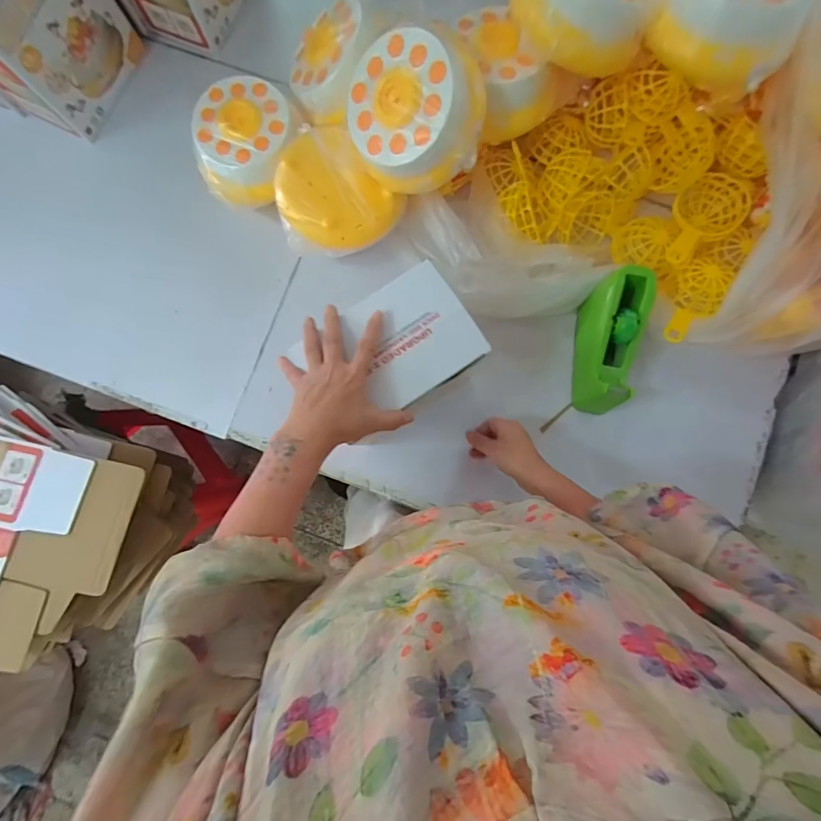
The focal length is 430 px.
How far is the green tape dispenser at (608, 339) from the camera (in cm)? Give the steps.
Edges: (627, 264), (590, 413)
Actual size ~ 22.7 cm
Size in the image = sqrt((627 - 590)**2 + (413 - 264)**2) = 154 px
Distance from the camera = focal length * actual size / size in the image = 430 * 22.7 / 154 = 63.4 cm
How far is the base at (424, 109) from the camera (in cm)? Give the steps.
Edges: (416, 25), (416, 195)
Actual size ~ 21.8 cm
Size in the image = 195 - 25 = 170 px
Distance from the camera = focal length * actual size / size in the image = 430 * 21.8 / 170 = 55.1 cm
